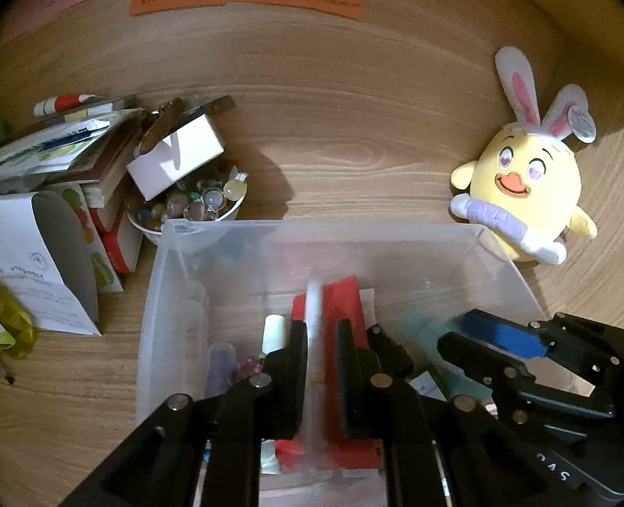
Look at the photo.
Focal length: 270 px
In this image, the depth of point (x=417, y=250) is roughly 211 millimetres.
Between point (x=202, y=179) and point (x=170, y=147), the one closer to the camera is point (x=170, y=147).
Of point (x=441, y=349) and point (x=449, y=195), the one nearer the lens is point (x=441, y=349).
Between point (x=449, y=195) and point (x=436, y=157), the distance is 76 millimetres.
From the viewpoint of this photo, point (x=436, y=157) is 316 millimetres away.
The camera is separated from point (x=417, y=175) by 332 millimetres.
